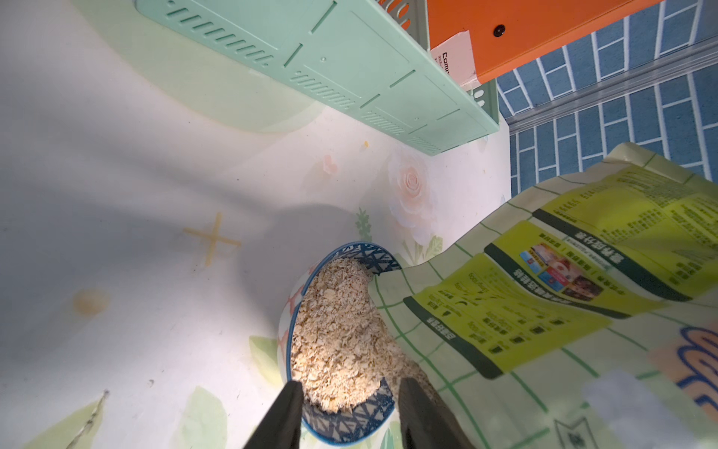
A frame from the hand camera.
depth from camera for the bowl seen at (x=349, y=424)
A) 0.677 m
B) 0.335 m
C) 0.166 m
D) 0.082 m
C
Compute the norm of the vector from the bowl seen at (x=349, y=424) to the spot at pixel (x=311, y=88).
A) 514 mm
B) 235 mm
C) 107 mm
B
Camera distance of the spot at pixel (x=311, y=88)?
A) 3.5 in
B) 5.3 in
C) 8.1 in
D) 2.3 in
C
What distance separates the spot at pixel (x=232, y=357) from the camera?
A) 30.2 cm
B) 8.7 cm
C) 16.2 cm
C
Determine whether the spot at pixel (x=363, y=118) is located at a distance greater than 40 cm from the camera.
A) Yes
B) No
B
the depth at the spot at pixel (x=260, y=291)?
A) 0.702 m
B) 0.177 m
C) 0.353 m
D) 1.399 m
B
